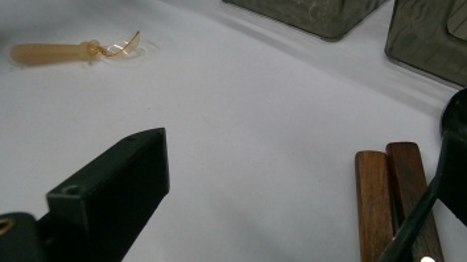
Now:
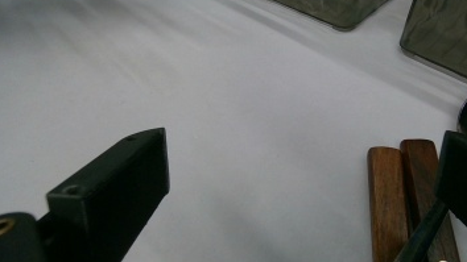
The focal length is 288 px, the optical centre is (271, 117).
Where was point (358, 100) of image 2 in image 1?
[346, 107]
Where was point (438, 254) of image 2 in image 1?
[422, 251]
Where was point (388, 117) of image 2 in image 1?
[375, 122]
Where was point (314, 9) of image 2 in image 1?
[303, 22]
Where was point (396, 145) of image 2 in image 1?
[382, 148]
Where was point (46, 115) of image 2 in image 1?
[49, 133]
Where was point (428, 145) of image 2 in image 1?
[411, 147]
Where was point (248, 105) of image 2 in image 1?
[241, 116]
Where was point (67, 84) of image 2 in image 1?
[69, 103]
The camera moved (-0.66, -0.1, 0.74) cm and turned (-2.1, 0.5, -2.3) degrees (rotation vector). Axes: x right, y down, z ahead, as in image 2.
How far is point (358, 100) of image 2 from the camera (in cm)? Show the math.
In image 1: (346, 107)
Lens distortion: small
With the camera's turn undone = (346, 107) rotated by (2.1, -0.5, 2.3) degrees = (344, 99)
Parallax in x = 344 - 358 = -14 px
Pixels from centre = 344 - 271 = 73 px
Depth = (focal length * move right - pixels from centre * move ahead) / parallax = (288 * (-0.66) - 73 * 0.74) / (-14) = (-190.08 - 54.02) / (-14) = -244.1 / (-14) = 17.4 cm
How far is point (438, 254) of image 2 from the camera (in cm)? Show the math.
In image 1: (422, 251)
Lens distortion: small
With the camera's turn undone = (422, 251) rotated by (2.1, -0.5, 2.3) degrees = (411, 244)
Parallax in x = 411 - 438 = -27 px
Pixels from centre = 411 - 271 = 140 px
Depth = (focal length * move right - pixels from centre * move ahead) / parallax = (288 * (-0.66) - 140 * 0.74) / (-27) = (-190.08 - 103.6) / (-27) = -293.68 / (-27) = 10.9 cm
